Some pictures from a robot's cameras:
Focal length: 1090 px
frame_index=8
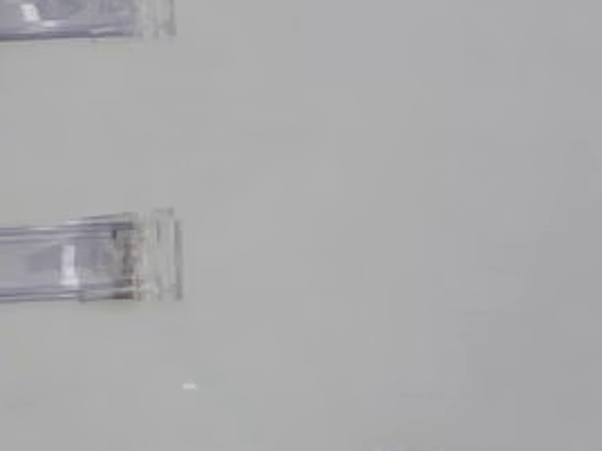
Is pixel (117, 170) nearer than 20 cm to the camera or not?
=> No.
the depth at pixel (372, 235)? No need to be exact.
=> Approx. 42 cm.
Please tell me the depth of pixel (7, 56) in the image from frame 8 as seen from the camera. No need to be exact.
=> Approx. 48 cm.
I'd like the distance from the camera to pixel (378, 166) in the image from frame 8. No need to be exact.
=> Approx. 45 cm.
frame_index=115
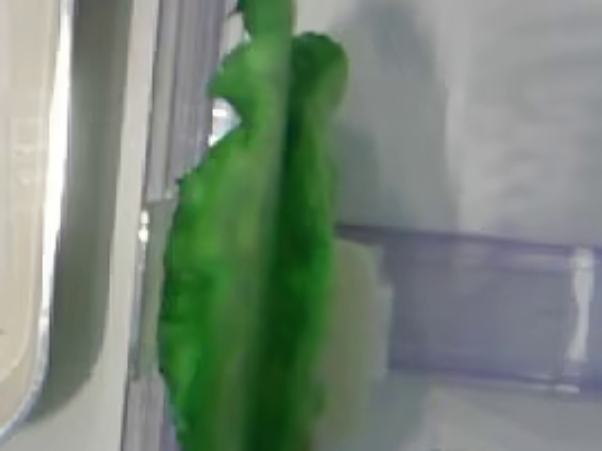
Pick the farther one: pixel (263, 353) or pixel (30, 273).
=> Pixel (30, 273).
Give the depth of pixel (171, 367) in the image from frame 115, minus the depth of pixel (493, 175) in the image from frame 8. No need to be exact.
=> -31 cm.
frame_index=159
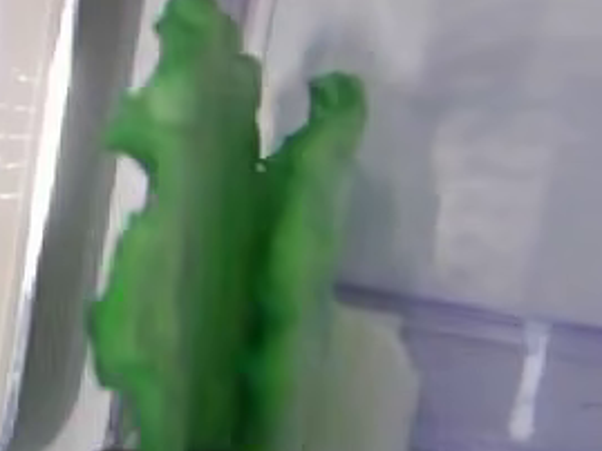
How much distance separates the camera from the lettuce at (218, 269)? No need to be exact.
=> Approx. 13 cm.
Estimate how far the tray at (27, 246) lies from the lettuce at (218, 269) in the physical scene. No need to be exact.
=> Approx. 10 cm.
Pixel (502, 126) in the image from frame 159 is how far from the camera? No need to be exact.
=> Approx. 23 cm.
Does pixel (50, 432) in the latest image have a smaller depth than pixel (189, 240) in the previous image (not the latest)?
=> No.
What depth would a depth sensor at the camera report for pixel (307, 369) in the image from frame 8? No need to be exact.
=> Approx. 38 cm.
